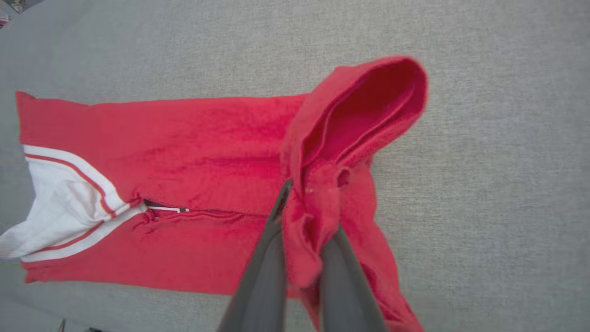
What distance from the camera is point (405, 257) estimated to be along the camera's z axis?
14.2 cm

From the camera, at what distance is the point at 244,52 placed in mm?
200

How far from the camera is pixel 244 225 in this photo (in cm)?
16.1

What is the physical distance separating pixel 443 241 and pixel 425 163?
5.0cm

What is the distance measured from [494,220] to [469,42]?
0.419 feet

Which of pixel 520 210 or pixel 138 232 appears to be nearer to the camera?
pixel 520 210

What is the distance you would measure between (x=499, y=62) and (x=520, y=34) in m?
0.030

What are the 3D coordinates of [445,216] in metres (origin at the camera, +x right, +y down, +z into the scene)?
(0.095, 0.033, 0.141)

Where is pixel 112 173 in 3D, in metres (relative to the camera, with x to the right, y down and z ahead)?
(-0.151, 0.007, 0.183)

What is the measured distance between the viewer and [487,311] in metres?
0.128

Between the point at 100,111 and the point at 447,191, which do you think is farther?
the point at 100,111

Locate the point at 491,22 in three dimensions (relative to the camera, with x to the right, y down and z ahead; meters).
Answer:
(0.148, -0.107, 0.161)

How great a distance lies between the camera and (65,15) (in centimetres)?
30.9

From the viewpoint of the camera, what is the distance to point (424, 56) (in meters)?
0.165

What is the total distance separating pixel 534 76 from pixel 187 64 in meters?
0.276

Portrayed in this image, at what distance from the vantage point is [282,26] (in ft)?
0.655

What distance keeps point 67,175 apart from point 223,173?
146 millimetres

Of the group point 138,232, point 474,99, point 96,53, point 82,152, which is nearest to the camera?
point 474,99

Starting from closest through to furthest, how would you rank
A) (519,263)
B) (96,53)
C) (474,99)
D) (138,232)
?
(519,263)
(474,99)
(138,232)
(96,53)

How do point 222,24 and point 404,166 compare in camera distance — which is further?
point 222,24

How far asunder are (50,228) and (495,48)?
377mm

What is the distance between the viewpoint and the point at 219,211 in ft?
0.547

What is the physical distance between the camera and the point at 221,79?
199 millimetres
